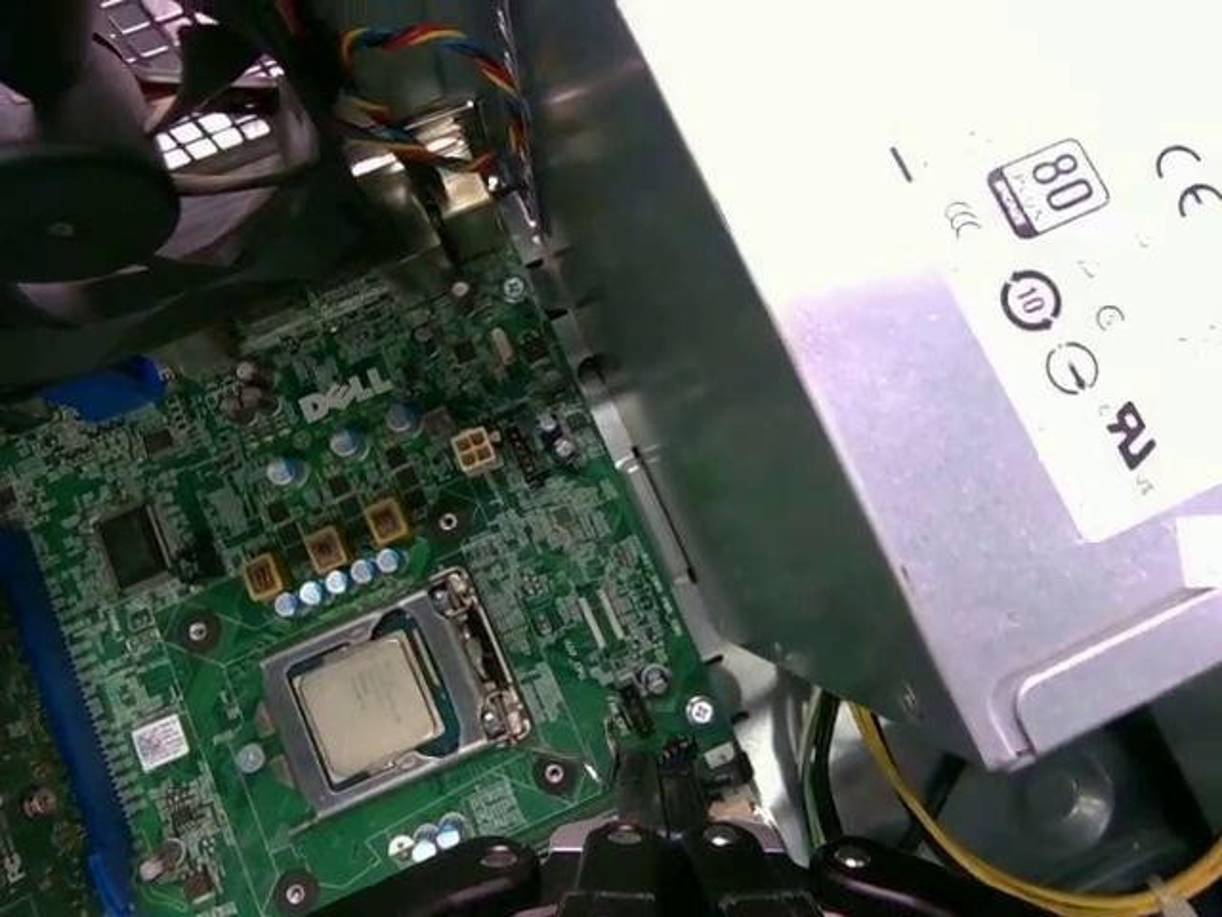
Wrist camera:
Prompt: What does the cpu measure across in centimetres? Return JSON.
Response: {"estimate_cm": 3.3}

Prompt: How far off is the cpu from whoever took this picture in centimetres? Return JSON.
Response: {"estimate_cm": 20.3}

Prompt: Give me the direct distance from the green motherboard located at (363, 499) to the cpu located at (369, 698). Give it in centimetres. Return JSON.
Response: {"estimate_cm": 5.5}

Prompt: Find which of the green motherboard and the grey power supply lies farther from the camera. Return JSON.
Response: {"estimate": "green motherboard"}

